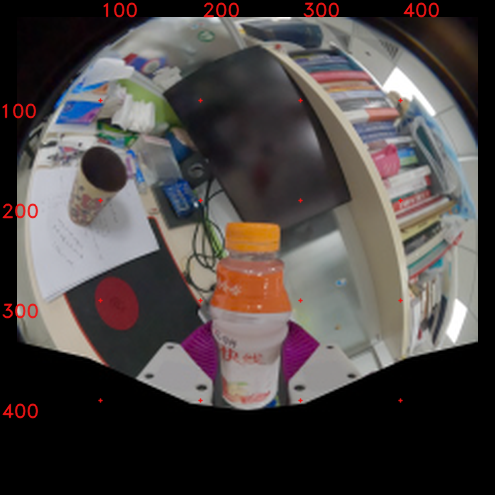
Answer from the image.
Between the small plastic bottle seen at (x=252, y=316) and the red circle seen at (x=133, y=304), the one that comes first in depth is the small plastic bottle.
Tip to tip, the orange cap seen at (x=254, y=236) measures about 3 centimeters.
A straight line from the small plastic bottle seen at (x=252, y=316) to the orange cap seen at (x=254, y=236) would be 5 centimeters long.
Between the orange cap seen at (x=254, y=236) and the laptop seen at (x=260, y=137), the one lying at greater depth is the laptop.
